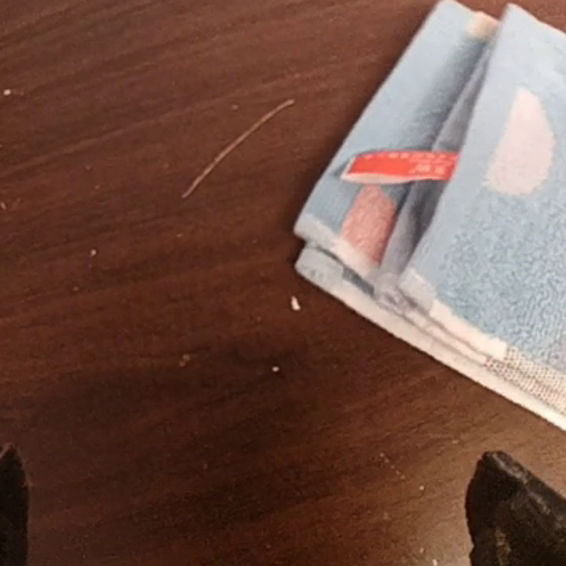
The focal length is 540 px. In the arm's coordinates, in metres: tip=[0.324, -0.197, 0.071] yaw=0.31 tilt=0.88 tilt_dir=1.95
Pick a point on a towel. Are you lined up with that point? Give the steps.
Towel: at (563, 271)
Where the gripper would land if it went straight down: (264, 478)
Error right in the image ≈ 0.095 m
Error up in the image ≈ 0.056 m
Image right, in the arm's axes = (cos(yaw), sin(yaw)) = (cos(0.31), sin(0.31)) = (0.952, 0.305)
Image up, in the arm's axes = (-sin(yaw), cos(yaw)) = (-0.305, 0.952)
Move = error right × image right + error up × image up = 0.095 × (0.952, 0.305) + 0.056 × (-0.305, 0.952) = (0.073, 0.082) m
New position = tip + move = (0.324, -0.197) + (0.073, 0.082) = (0.397, -0.115) m
Length of the move = √(0.073² + 0.082²) = 0.110 m
Lined up (within 0.02 m)? 0.110 ≥ 0.02, so no
